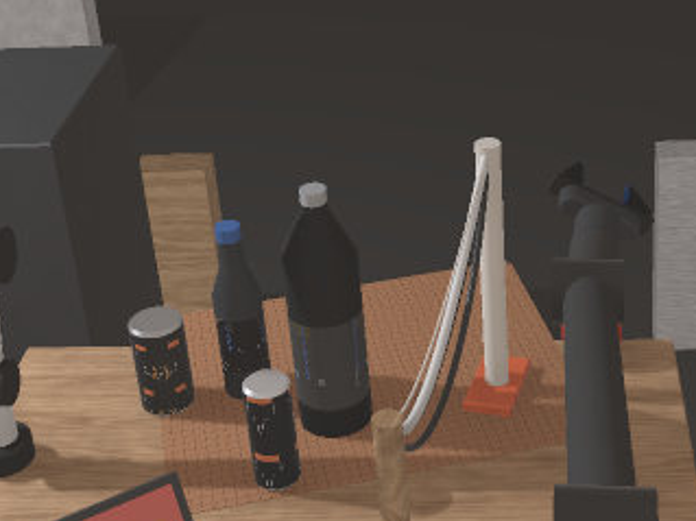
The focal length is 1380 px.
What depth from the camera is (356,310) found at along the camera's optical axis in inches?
62.47

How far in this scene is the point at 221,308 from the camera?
1672mm

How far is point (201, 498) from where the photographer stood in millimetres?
1581

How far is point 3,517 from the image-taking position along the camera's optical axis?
1.58 meters

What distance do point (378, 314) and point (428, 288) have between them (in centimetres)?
9.1

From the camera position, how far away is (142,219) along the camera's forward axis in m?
2.78

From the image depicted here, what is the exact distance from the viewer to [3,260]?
1.27m

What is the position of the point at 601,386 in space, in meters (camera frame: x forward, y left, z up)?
(1.115, -0.205, -0.102)

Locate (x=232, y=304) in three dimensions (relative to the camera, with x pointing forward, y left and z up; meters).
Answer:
(1.664, 0.138, -0.052)

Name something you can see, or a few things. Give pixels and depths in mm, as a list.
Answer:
- can (271, 428): 1531 mm
- bottle (326, 319): 1568 mm

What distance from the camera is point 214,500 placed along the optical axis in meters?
1.58

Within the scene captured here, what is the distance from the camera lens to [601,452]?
3.338 ft
